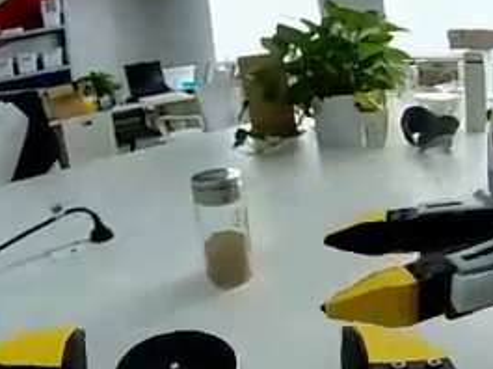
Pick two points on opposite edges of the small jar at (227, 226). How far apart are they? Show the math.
Actual span ≈ 5.1 cm
Edges: (200, 231), (248, 224)
Apparent span = √((248 − 200)² + (231 − 224)²) = 49 px
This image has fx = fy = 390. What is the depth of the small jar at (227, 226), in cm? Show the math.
Depth = focal length × actual span ÷ apparent span = 390 × 5.1 ÷ 49 = 40.6 cm
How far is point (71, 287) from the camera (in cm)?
44.1
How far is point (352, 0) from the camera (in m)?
2.578
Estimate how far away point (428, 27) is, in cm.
217.7
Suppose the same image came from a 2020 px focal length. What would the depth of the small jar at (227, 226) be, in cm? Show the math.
Depth = focal length × actual span ÷ apparent span = 2020 × 5.1 ÷ 49 = 210.2 cm
